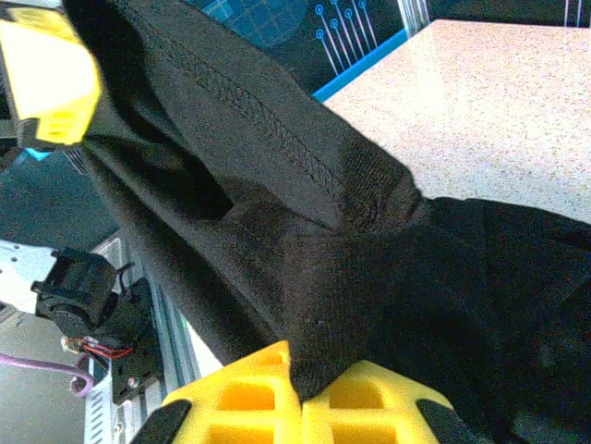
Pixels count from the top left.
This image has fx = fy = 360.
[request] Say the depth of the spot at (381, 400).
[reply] It's roughly 6.8 cm from the lens.
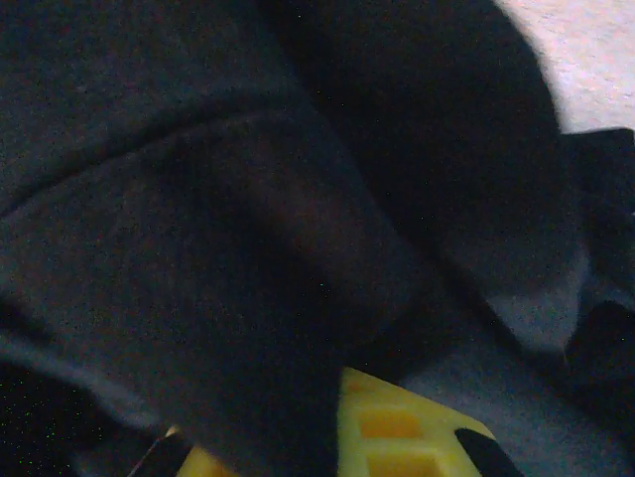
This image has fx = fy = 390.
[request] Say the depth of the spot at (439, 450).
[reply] It's roughly 5.7 cm from the lens.
